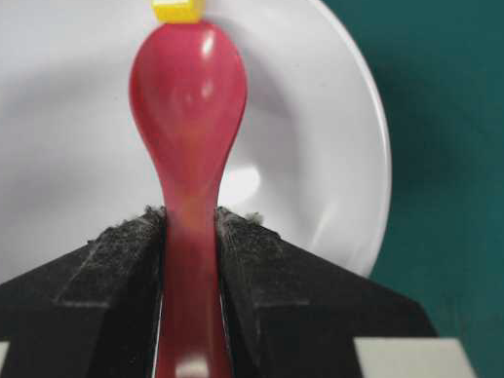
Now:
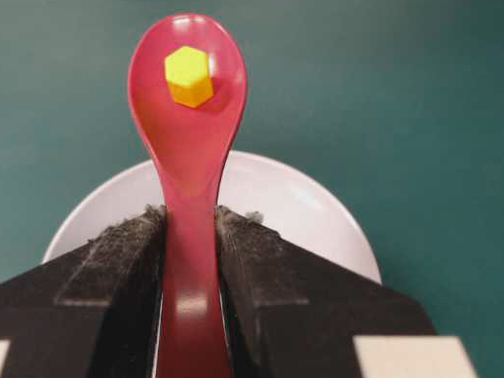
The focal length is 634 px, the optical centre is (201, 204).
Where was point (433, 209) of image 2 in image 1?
[469, 10]
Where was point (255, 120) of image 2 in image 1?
out of view
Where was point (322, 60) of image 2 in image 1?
out of view
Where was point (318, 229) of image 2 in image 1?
[305, 63]
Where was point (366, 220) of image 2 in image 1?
[374, 28]
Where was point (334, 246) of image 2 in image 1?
[327, 92]
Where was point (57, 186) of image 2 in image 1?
out of view
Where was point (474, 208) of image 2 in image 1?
out of view
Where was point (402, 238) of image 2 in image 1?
[422, 54]
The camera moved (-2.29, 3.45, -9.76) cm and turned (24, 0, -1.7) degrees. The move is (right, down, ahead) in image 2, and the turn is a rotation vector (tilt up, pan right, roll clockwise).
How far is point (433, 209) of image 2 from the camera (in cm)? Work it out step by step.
Same point in image 1: (469, 10)
Lens distortion: small
Corrected for the turn = (469, 10) rotated by (-24, 0, 1.7) degrees = (461, 289)
Shift in y = 289 - 209 = 80 px
Pixels from centre = 289 - 204 = 85 px
Depth = (focal length * move down - pixels from centre * move ahead) / shift = (634 * 3.45 - 85 * (-9.76)) / 80 = (2187.3 - (-829.6)) / 80 = 3016.9 / 80 = 37.7 cm
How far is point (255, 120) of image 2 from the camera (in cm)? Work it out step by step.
Same point in image 1: out of view, so can't triangulate
Depth by eye ≈ 42.6 cm
